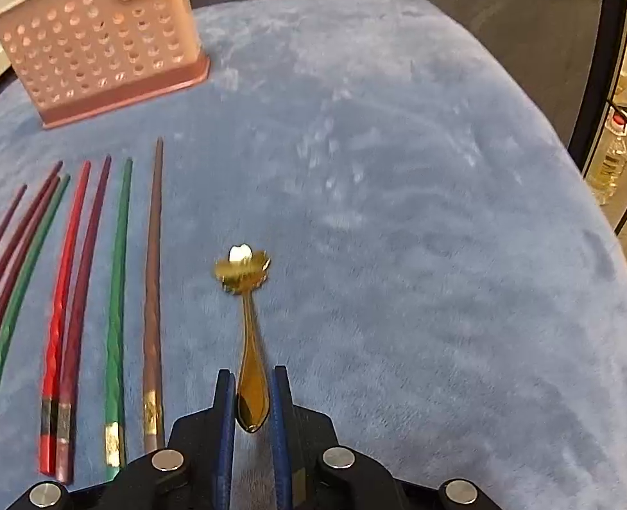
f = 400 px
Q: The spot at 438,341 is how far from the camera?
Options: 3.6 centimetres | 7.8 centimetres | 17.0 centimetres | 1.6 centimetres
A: 17.0 centimetres
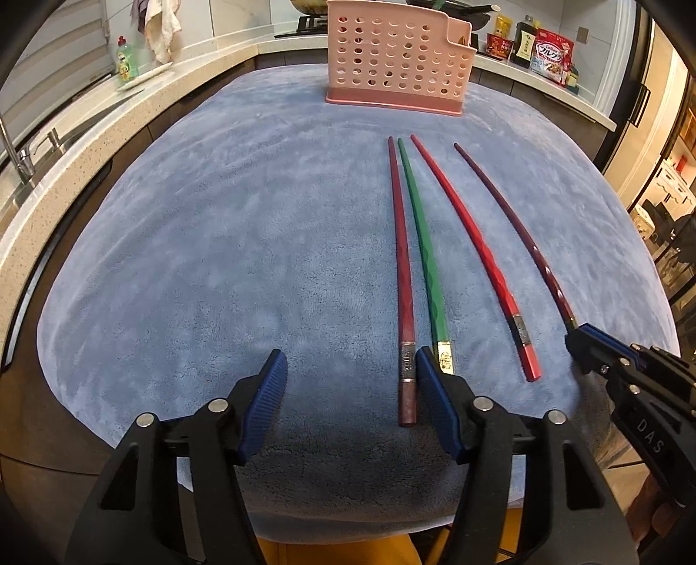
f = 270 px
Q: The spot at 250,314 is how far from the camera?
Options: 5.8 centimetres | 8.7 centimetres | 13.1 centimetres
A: 13.1 centimetres
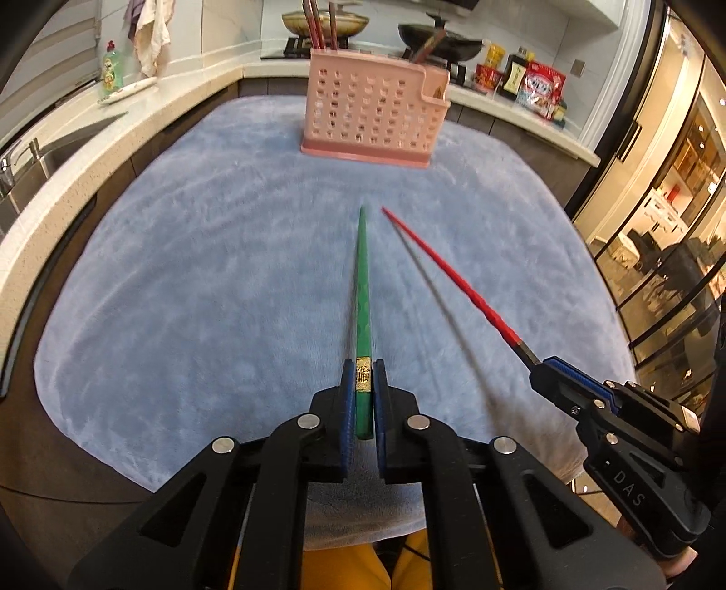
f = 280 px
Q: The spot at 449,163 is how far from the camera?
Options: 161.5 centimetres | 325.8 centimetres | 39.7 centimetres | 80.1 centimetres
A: 39.7 centimetres
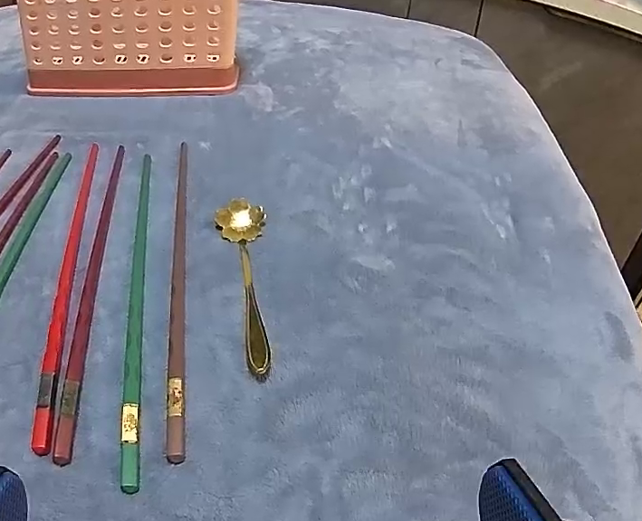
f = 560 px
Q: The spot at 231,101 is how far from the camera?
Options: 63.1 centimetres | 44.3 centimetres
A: 44.3 centimetres
